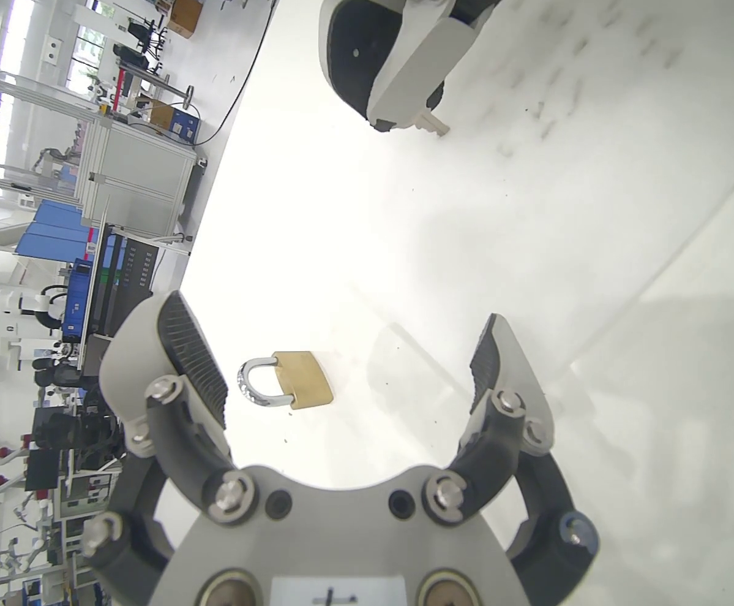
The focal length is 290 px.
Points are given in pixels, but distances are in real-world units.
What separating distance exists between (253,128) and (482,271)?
0.333m

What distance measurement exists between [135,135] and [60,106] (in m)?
0.556

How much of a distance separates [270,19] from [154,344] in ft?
10.702

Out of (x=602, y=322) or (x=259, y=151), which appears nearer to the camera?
(x=602, y=322)

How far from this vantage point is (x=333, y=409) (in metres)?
0.208

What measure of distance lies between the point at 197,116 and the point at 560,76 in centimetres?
442.9

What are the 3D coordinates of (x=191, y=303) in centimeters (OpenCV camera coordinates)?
(-26.1, 0.1, 41.5)

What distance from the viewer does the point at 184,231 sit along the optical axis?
3056mm

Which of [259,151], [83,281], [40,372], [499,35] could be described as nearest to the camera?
[499,35]

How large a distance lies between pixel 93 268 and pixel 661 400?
3.107 metres

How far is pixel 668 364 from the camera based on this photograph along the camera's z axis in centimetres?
10.4

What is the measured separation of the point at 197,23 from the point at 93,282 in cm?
488.8

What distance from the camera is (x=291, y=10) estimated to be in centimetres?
31.0

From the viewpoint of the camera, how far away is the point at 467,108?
0.534 feet

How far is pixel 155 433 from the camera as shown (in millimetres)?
59

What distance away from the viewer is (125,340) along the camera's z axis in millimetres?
75

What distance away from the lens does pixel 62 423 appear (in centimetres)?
309.6

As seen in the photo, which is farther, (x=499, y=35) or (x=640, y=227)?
(x=499, y=35)

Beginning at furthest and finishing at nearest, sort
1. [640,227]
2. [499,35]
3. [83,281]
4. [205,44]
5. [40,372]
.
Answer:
[205,44] → [40,372] → [83,281] → [499,35] → [640,227]

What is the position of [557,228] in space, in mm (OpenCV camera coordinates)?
(84, -33, 131)

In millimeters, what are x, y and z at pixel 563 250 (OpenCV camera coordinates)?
(85, -23, 129)

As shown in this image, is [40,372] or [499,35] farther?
[40,372]

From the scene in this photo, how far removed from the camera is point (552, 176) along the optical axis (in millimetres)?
133
